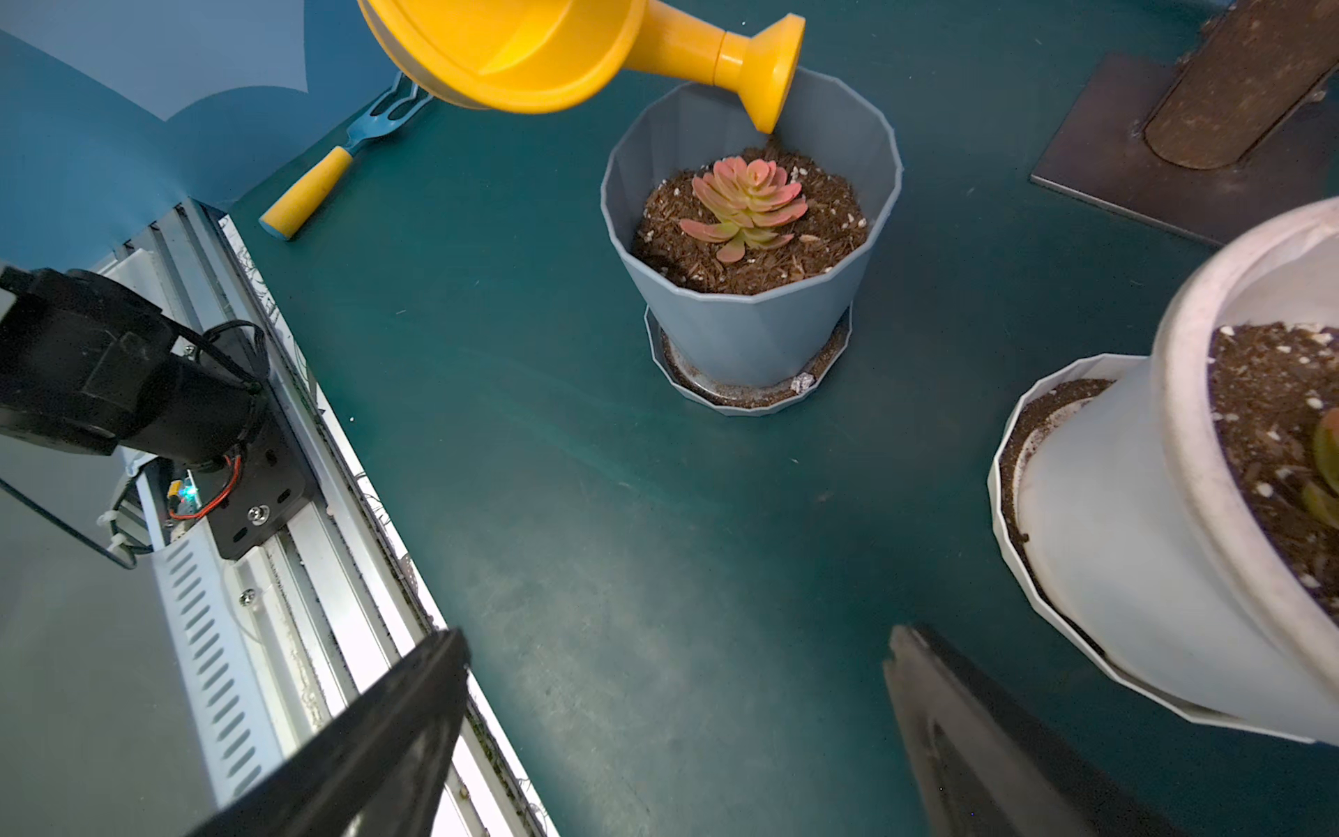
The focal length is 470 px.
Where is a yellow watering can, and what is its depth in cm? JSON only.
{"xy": [522, 51], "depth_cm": 16.1}
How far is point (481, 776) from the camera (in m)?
0.255
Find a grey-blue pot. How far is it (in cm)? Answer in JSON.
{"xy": [754, 326], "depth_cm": 21.7}
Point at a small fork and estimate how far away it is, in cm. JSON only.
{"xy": [334, 169], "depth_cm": 47.1}
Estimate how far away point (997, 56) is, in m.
0.401
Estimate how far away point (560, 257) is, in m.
0.392
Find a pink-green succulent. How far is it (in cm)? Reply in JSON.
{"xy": [747, 200], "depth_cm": 24.9}
